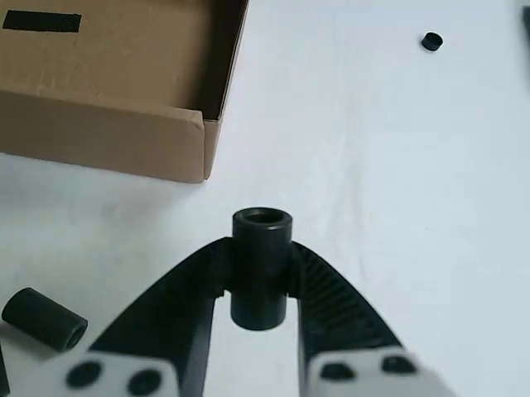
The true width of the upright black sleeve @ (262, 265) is 2.0cm.
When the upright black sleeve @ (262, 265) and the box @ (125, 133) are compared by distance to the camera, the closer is the upright black sleeve.
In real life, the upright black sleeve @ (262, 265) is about 4.4cm long.
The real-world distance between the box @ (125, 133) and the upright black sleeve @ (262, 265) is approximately 10.6cm.
